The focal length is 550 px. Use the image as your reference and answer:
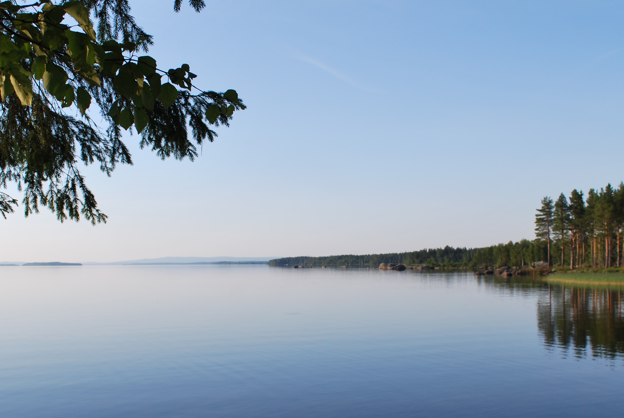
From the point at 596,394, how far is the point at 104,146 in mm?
13131

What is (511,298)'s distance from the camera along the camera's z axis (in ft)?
162

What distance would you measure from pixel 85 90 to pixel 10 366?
17086mm

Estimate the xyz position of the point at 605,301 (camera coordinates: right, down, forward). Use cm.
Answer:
(2331, 742, 4442)

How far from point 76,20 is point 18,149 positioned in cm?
349

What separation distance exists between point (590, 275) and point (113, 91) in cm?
8253

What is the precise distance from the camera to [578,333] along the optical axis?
25375 mm

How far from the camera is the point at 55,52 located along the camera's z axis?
288 centimetres

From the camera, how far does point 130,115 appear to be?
9.96 feet

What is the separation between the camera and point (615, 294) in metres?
53.8

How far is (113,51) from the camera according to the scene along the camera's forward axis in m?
2.95

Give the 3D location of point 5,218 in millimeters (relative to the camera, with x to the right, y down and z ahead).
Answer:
(-3347, 110, 5816)

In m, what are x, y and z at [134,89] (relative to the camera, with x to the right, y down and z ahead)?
(-0.94, -0.63, 2.87)

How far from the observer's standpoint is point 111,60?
113 inches

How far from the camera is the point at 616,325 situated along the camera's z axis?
28145 millimetres

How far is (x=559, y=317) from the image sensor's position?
106 feet
